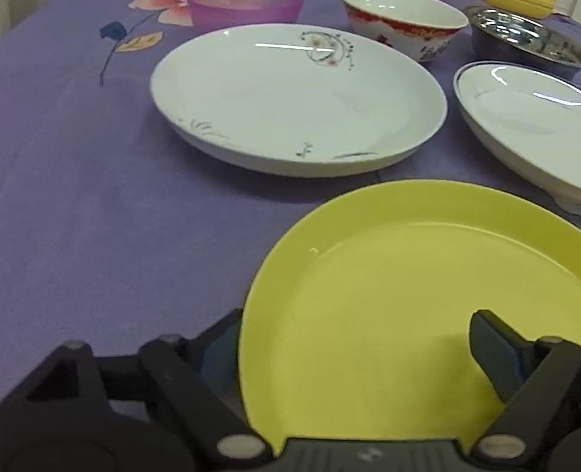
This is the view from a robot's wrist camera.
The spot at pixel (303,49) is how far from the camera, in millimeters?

about 310 millimetres

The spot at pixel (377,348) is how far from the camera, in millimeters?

about 154 millimetres

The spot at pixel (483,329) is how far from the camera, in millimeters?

about 130 millimetres

